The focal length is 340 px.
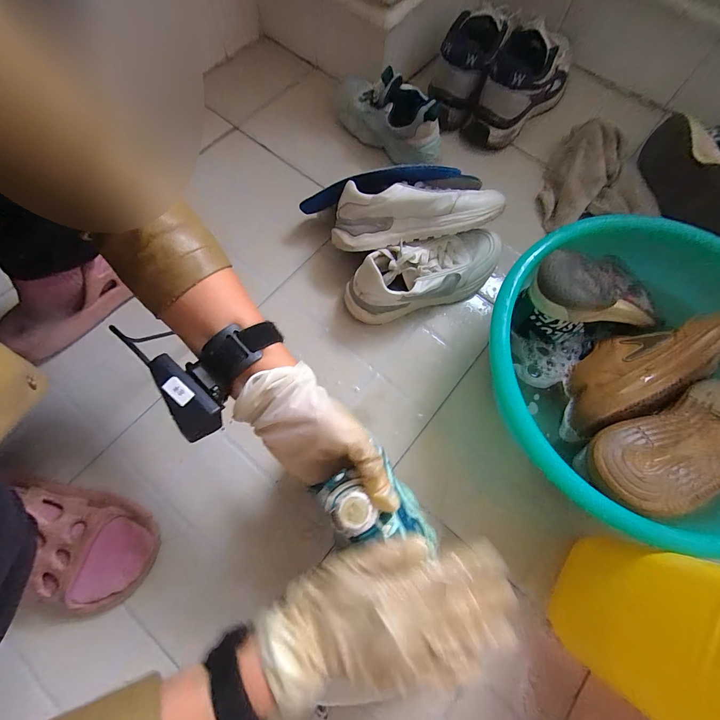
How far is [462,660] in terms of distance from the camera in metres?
0.254

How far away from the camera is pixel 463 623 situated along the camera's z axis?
26.3 cm

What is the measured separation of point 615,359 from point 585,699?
1.226ft

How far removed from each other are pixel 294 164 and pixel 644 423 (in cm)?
64.8

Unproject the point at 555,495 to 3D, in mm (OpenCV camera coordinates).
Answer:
(248, 172, 426)

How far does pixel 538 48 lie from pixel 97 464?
915 mm

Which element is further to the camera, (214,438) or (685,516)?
(214,438)

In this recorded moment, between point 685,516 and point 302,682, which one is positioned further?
point 685,516

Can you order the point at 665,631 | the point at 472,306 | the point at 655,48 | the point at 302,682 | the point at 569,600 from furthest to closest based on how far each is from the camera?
the point at 655,48, the point at 472,306, the point at 569,600, the point at 665,631, the point at 302,682

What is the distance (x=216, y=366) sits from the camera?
0.852 ft

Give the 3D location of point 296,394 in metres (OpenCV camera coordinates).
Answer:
(-0.049, 0.027, 0.260)

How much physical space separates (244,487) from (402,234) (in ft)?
1.330

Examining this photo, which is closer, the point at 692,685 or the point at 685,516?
the point at 692,685

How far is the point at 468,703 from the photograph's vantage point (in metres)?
0.364

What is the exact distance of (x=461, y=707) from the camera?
0.363 metres

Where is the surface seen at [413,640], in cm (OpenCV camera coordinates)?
(4.0, 21.4, 25.5)

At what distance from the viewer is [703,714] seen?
241mm

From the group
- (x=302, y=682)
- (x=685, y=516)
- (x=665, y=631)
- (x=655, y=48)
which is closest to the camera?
(x=302, y=682)

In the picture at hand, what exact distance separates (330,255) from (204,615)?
49.8 cm

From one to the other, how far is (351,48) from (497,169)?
35.2 cm

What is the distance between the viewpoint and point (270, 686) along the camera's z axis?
0.236 meters

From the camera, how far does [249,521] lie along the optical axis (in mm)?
417

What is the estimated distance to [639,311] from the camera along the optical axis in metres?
0.409
